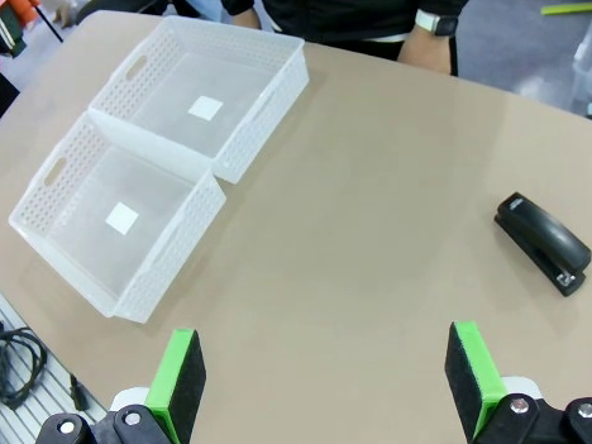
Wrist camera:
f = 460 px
(1) Distance of the spot at pixel (x=424, y=10) from the lens?
[A] 24.4 inches [B] 7.3 inches [C] 13.4 inches
Solution: A
(2) Quick one: depth of the spot at pixel (x=558, y=56)?
[A] 267.7 inches [B] 130.9 inches [C] 31.3 inches [D] 64.1 inches
Solution: D
(3) Check if the spot at pixel (x=111, y=234) is closer to camera than the spot at pixel (x=70, y=79).
[A] Yes [B] No
Solution: A
(4) Out of the spot at pixel (x=562, y=253) and the spot at pixel (x=167, y=129), which one is the farther away?
[A] the spot at pixel (x=167, y=129) [B] the spot at pixel (x=562, y=253)
Solution: A
(5) I want to know how far the spot at pixel (x=168, y=99) is from the camera.
[A] 28.3 inches [B] 47.4 inches
Solution: A
(6) Based on this photo, what's the distance between the spot at pixel (x=558, y=56) and the spot at pixel (x=424, y=10)?
[A] 33.8 inches [B] 55.5 inches
Solution: B
(7) what's the real distance the spot at pixel (x=168, y=99) to the spot at pixel (x=167, y=129)
[A] 2.6 inches [B] 5.0 inches
Solution: A
